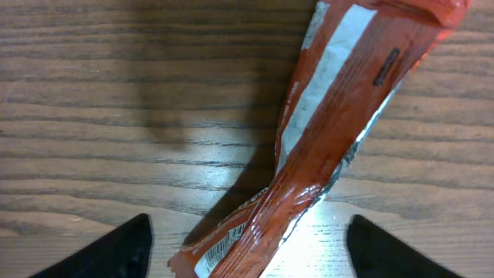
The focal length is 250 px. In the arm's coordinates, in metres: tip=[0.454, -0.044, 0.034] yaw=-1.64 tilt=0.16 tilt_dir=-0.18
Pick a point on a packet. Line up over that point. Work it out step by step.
Packet: pixel (371, 37)
Where the gripper would land: (245, 180)
Gap right in the picture ≈ 0.042 m
Gap up in the picture ≈ 0.068 m
Picture right, in the arm's axes = (cos(yaw), sin(yaw)) = (cos(-1.64), sin(-1.64)) = (-0.069, -0.998)
Picture up, in the arm's axes = (-sin(yaw), cos(yaw)) = (0.998, -0.069)
Move = gap right · picture right + gap up · picture up = 0.042 · (-0.069, -0.998) + 0.068 · (0.998, -0.069) = (0.065, -0.047) m
Target = tip + move = (0.454, -0.044) + (0.065, -0.047) = (0.519, -0.091) m
Length of the move = √(0.065² + (-0.047)²) = 0.080 m
Lined up before moving (within 0.02 m)? 0.080 ≥ 0.02, so no
